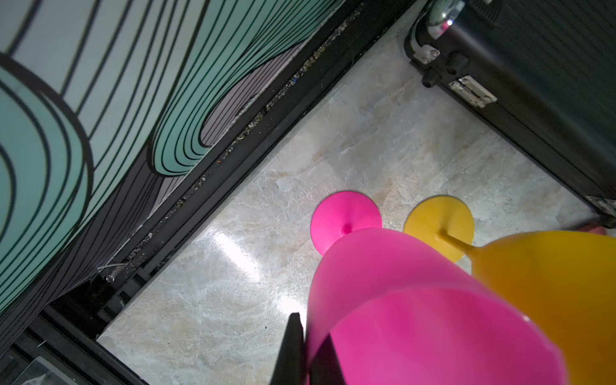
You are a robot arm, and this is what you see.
From this vantage point, how far off is the point at <326, 216>?
Answer:
Around 225 millimeters.
What depth would a depth sensor at the camera report for the point at <330, 89>?
Answer:
209 millimeters.
Depth-wise, how much farther is the point at <462, 176> than the point at <514, 58>?
Answer:
The point at <462, 176> sits 72 millimeters further back.
Distance from the point at <517, 230> to the point at <179, 105>?
Answer:
Close to 336 millimeters.
the depth at the point at <517, 230>?
Answer:
About 233 millimeters from the camera.
Straight-line distance, the point at <514, 58> to the point at <326, 216>?
Answer:
Estimated: 178 millimeters.
Judging from the image, how far is the point at <462, 176> from the point at <63, 304>?
Answer:
That's roughly 471 millimeters.
